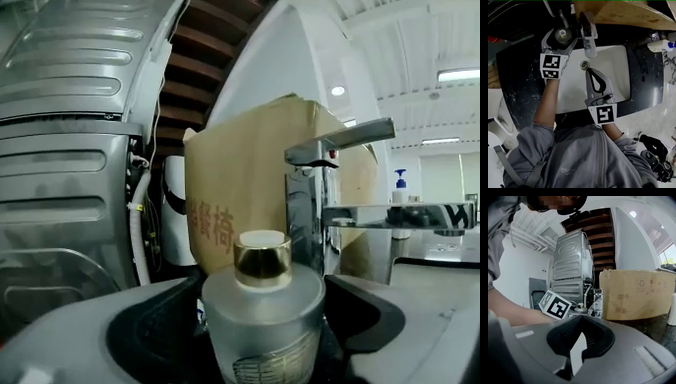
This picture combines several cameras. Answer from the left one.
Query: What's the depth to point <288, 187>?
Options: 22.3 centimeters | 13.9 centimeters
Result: 13.9 centimeters
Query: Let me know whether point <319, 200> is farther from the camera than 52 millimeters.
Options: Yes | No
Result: Yes
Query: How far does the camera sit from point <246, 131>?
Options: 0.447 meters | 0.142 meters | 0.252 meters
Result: 0.252 meters
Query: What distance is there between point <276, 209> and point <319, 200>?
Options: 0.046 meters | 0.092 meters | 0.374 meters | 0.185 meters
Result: 0.092 meters
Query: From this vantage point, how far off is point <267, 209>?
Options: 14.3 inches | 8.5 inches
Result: 8.5 inches
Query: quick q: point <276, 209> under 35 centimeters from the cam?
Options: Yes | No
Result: Yes
